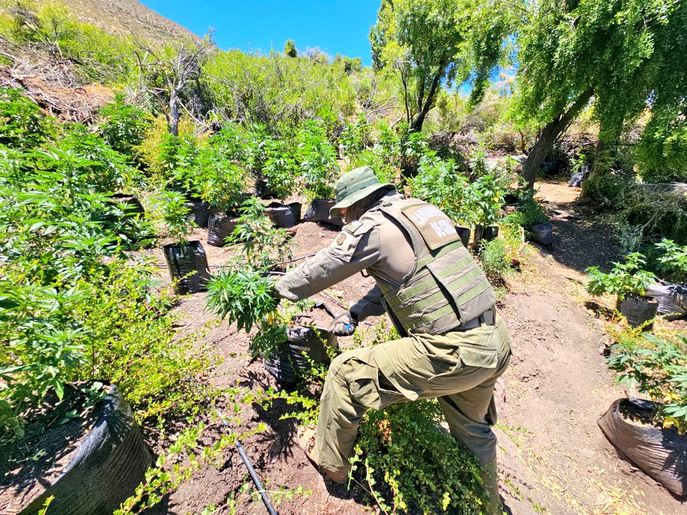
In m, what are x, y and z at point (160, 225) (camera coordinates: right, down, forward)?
(-3.37, -0.59, 5.15)

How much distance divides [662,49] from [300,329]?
7.50 metres

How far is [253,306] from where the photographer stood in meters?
1.91

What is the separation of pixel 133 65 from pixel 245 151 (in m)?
6.39

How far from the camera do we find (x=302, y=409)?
2232 mm

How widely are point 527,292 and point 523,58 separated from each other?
16.7ft

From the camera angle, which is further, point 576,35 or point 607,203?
point 607,203

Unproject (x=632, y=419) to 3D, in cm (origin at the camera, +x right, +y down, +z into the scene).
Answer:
(253, 142, 246)

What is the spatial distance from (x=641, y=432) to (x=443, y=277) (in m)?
2.37

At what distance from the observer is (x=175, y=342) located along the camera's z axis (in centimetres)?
256

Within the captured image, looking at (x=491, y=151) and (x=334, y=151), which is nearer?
(x=334, y=151)

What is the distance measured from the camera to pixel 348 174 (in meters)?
2.00

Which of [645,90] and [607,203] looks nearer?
[645,90]

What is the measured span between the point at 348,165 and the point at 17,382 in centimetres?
602

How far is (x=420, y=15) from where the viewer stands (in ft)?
23.5

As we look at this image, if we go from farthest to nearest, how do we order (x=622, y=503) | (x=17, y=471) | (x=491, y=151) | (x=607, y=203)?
(x=491, y=151) > (x=607, y=203) > (x=622, y=503) > (x=17, y=471)

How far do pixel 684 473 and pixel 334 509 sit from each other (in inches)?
108

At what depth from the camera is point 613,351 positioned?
3318 mm

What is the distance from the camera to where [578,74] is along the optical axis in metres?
5.39

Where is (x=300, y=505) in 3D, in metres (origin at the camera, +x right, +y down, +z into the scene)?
(-0.27, 1.55, 1.75)

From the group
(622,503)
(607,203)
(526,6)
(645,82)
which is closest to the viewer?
(622,503)

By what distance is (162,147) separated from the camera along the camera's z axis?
546 cm

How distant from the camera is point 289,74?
998cm
